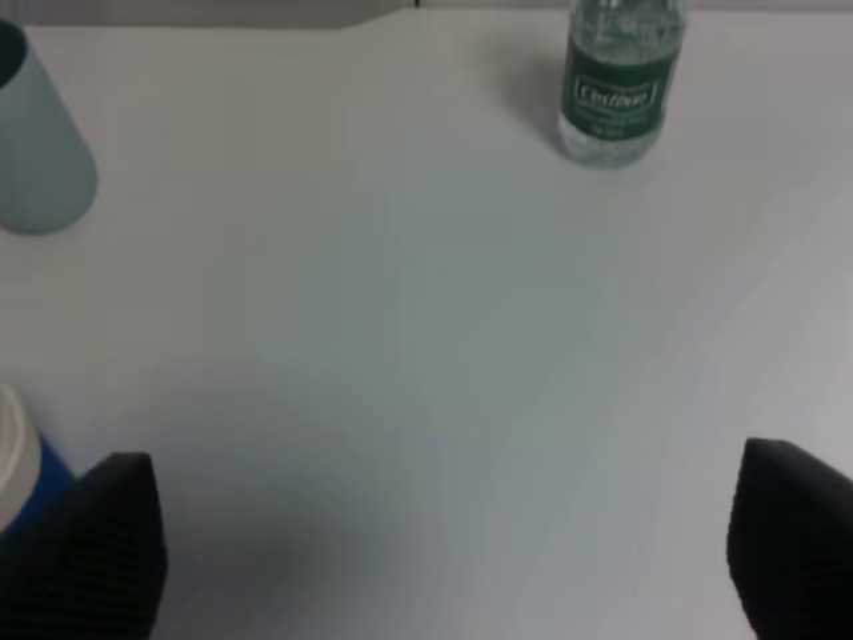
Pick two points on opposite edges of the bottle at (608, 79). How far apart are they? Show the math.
Real size ≈ 5.4 cm
Opposite edges: (566, 75), (669, 87)
Apparent size = √((669 − 566)² + (87 − 75)²) = 104 px
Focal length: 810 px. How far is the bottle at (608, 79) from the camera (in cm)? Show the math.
Depth = focal length × real size / apparent size = 810 × 5.4 / 104 = 42.1 cm
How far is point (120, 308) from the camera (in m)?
0.413
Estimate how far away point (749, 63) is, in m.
0.522
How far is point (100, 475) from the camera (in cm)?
10.6
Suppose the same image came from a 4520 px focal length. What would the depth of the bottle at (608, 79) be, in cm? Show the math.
Depth = focal length × real size / apparent size = 4520 × 5.4 / 104 = 234.7 cm
